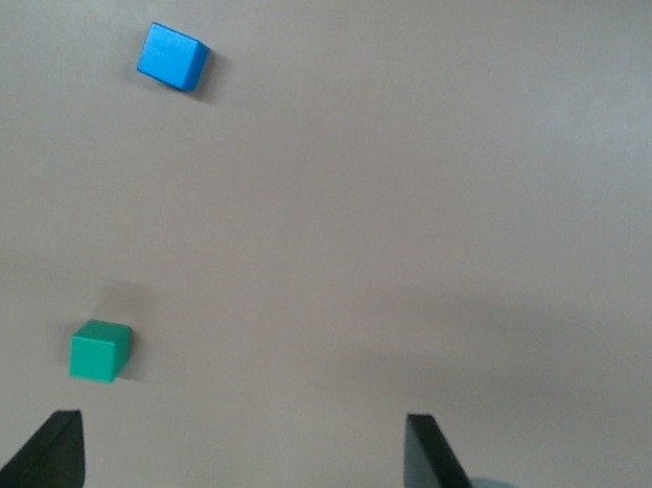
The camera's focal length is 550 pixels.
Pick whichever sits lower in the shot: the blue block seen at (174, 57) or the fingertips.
In the shot, the fingertips appear lower than the blue block seen at (174, 57).

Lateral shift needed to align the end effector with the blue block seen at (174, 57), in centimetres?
9.2 centimetres left, more or less.

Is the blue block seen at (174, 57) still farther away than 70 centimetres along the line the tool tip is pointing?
no

